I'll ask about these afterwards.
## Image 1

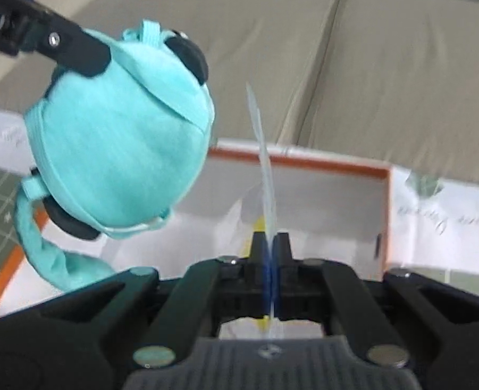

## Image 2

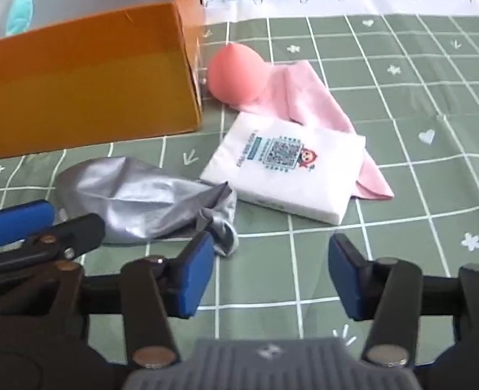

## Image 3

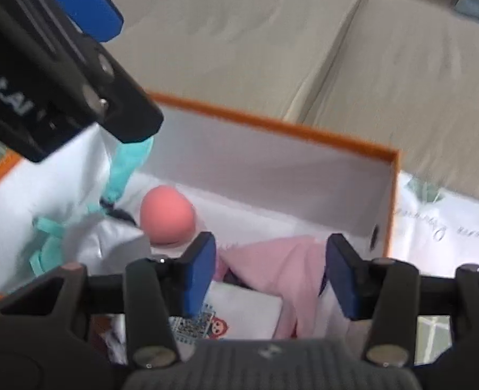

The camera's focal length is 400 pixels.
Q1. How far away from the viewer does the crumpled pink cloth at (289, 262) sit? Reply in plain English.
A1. I'd estimate 30.9 cm.

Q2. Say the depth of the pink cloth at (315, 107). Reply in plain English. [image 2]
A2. Looks like 30.8 cm.

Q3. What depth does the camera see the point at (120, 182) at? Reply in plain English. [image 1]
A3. Approximately 20.0 cm.

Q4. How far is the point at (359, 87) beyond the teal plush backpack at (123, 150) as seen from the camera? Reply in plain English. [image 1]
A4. 33.8 cm behind.

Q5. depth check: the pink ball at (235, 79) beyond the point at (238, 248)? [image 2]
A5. yes

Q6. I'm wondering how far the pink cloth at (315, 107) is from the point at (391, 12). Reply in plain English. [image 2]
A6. About 22.3 cm apart.

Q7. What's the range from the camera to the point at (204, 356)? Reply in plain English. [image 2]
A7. That's 6.5 cm.

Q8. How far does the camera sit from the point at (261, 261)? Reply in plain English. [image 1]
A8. 11.8 cm.

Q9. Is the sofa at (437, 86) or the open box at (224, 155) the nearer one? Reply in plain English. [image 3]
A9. The open box, I think.

